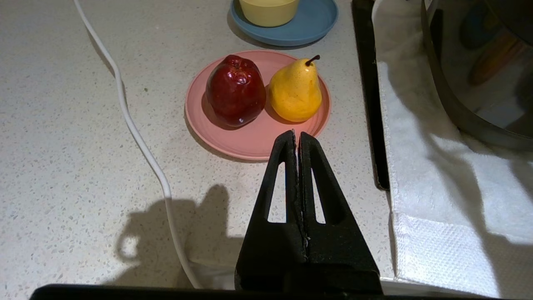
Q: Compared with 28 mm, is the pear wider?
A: Yes.
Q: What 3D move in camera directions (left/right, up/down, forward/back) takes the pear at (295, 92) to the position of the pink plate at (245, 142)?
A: Left by 61 mm, down by 59 mm, forward by 17 mm.
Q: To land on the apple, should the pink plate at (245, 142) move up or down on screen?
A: Up.
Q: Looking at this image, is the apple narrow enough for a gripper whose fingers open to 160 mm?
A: Yes.
